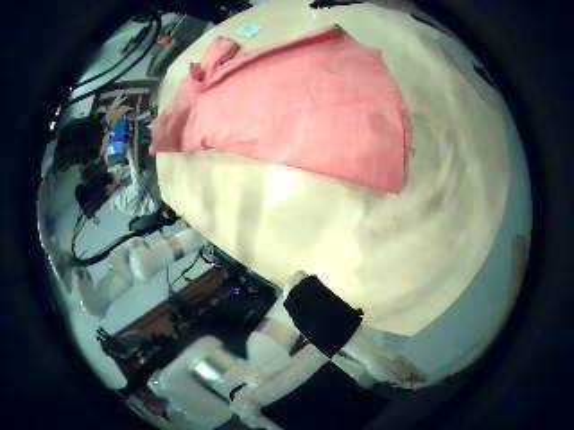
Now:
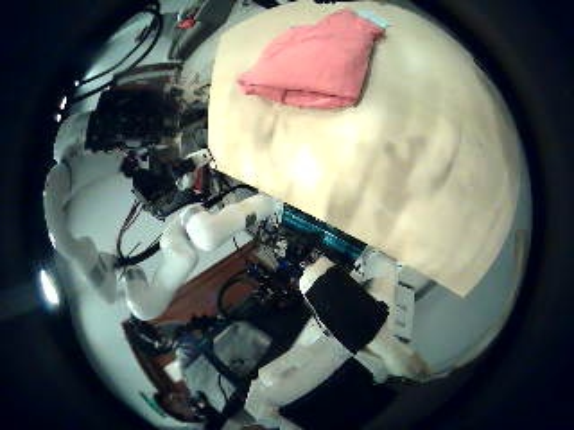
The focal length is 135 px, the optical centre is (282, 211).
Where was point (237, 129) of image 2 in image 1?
[170, 169]
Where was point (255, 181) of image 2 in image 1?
[186, 217]
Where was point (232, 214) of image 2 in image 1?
[162, 249]
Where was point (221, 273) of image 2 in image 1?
[190, 296]
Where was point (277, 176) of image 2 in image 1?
[196, 214]
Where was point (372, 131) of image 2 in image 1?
[244, 173]
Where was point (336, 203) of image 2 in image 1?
[235, 242]
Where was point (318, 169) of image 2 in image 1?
[216, 210]
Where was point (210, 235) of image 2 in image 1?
[142, 268]
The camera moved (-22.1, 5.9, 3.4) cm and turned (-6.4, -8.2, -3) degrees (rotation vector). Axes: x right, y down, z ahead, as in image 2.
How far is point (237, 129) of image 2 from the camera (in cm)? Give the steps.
Same point in image 1: (170, 169)
Lens distortion: too large to triangulate
Depth by eye ~ 45.7 cm
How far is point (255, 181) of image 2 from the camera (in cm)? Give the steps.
Same point in image 1: (186, 217)
Lens distortion: too large to triangulate
Depth by eye ~ 50.2 cm
